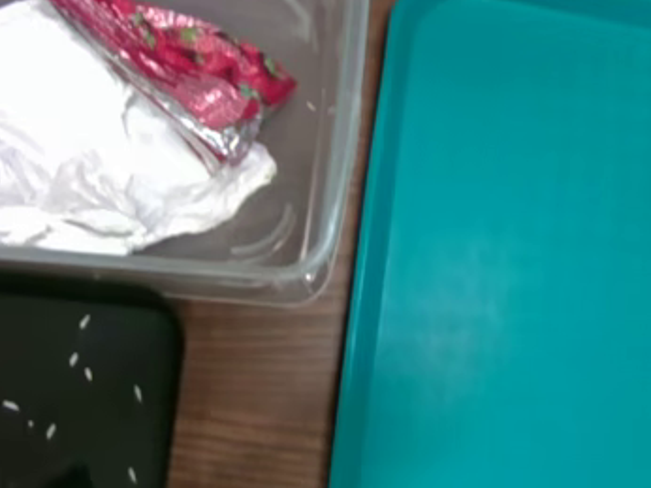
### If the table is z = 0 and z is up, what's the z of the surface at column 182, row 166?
15 mm

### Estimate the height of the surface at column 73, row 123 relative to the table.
25 mm

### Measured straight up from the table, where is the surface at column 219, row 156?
25 mm

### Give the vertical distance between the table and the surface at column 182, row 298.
0 mm

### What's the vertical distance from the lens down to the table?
323 mm

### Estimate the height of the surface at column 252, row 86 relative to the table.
33 mm

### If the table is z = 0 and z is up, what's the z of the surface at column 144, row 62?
41 mm

